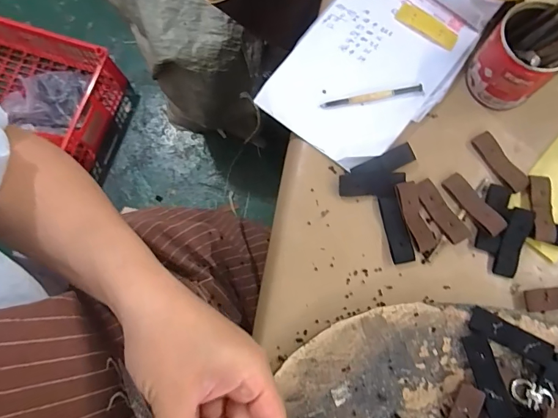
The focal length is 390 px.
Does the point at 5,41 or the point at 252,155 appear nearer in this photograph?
the point at 252,155

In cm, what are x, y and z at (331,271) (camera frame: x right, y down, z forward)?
(4.6, 5.5, 34.2)

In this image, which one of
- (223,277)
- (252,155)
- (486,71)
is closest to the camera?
(486,71)

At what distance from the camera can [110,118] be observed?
116.6 cm

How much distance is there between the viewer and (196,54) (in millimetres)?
774

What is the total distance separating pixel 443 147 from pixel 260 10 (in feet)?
1.438

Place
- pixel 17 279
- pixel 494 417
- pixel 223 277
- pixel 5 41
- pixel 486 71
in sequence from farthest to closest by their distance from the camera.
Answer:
pixel 5 41 > pixel 223 277 > pixel 486 71 > pixel 494 417 > pixel 17 279

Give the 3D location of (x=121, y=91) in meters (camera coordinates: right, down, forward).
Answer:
(-0.452, -0.340, 1.167)

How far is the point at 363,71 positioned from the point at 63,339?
326 mm

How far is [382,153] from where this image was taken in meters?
0.355

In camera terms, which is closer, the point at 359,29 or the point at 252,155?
the point at 359,29

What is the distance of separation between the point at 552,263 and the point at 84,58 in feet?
3.994

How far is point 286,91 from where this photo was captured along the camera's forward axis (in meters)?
0.377

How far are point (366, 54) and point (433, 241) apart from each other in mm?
192

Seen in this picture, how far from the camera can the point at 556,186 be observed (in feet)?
1.148

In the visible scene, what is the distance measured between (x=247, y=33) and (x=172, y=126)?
0.468 meters

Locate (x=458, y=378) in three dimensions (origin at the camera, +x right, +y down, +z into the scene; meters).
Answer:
(0.145, 0.137, 0.307)

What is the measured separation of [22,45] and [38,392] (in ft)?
4.266

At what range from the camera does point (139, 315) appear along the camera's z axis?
0.735 feet

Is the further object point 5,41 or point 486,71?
point 5,41

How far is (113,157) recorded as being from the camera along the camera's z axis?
1.140 meters

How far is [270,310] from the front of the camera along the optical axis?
34.1 cm

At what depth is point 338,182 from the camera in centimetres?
35.7
